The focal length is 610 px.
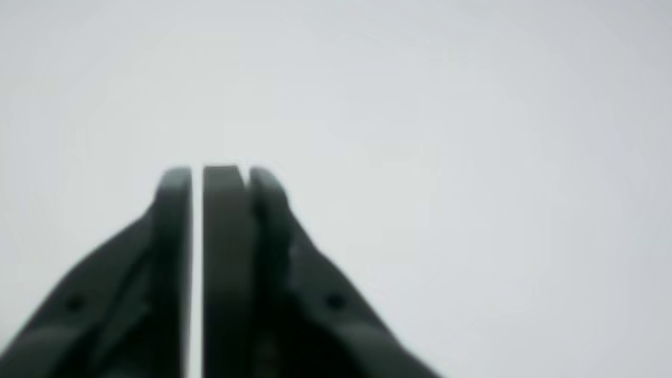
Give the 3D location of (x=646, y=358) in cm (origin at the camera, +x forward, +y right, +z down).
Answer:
(35.8, 16.4, 9.3)

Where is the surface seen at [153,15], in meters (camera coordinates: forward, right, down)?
(0.417, -0.127, -0.121)

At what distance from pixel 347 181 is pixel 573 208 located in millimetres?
129

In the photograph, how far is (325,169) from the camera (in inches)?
15.08

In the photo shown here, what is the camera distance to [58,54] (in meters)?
0.403

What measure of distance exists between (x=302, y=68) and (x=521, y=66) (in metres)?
0.135

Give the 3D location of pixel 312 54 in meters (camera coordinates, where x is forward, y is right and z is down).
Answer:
(0.411, -0.018, -0.087)

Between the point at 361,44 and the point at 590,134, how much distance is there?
148mm

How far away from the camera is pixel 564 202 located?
1.259ft

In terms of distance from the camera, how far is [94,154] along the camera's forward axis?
1.231 feet

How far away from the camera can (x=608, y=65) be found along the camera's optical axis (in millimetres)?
419

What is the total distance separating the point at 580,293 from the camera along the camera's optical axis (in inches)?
14.42

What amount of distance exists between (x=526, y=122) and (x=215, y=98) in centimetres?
19.1

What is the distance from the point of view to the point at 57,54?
40.3 cm

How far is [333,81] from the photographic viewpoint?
1.329 ft

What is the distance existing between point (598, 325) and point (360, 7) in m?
0.242

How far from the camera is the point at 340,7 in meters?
0.425

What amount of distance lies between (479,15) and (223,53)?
0.166m
